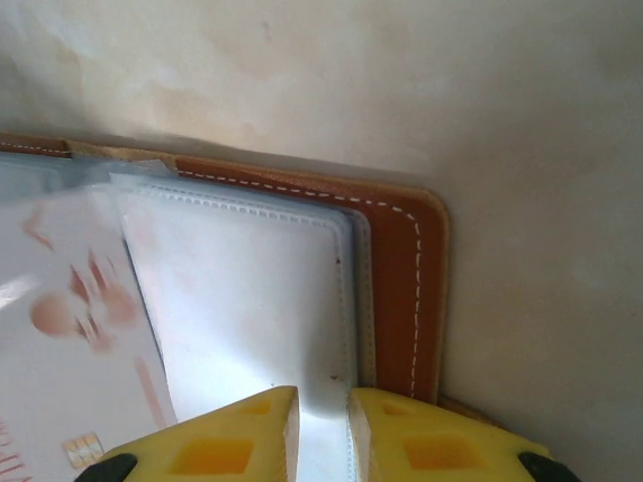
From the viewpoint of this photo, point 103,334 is 11 cm away.
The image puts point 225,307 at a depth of 10 cm.
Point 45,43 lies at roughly 11 cm from the camera.
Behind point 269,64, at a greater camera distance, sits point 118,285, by 4 cm.
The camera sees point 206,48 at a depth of 8 cm.
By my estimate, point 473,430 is 7 cm from the camera.
